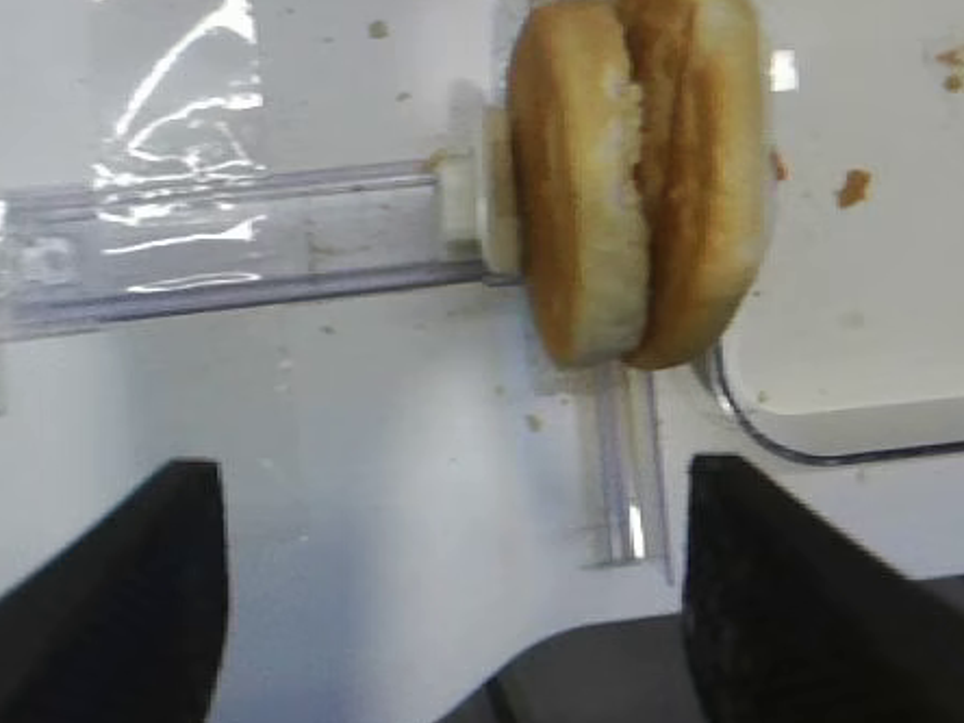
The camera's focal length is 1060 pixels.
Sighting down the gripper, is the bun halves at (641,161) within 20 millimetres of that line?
no
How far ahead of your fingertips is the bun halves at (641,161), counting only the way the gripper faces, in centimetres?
11.4
